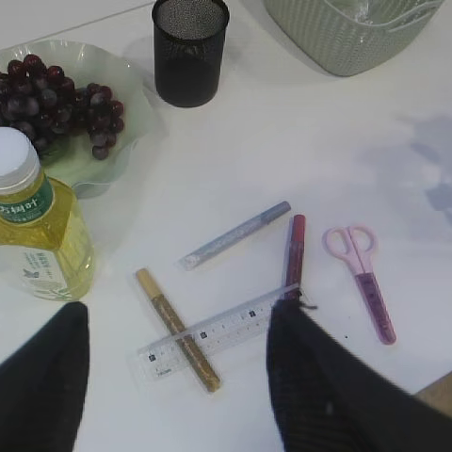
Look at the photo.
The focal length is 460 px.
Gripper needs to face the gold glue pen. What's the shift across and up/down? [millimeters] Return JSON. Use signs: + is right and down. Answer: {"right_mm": 11, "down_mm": 194}
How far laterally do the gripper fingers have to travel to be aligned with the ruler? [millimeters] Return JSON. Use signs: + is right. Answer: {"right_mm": 61}
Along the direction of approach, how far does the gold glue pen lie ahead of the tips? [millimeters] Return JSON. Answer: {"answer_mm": 250}
